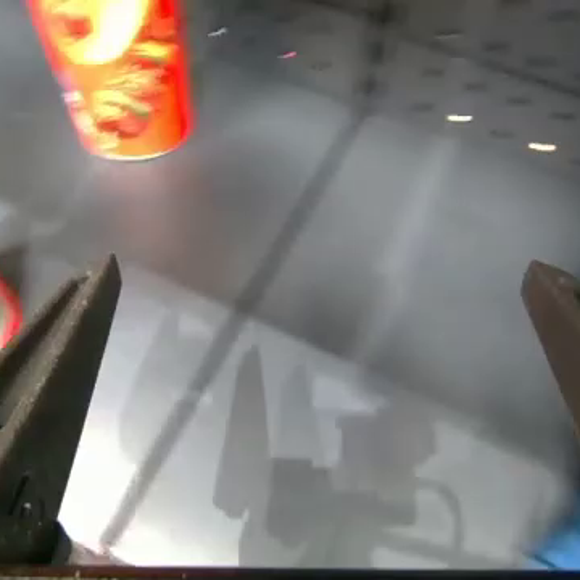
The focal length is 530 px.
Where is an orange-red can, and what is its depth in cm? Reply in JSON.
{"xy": [113, 41], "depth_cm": 25.1}
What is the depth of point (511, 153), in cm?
31.1
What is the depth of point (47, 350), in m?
0.09
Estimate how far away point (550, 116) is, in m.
0.29
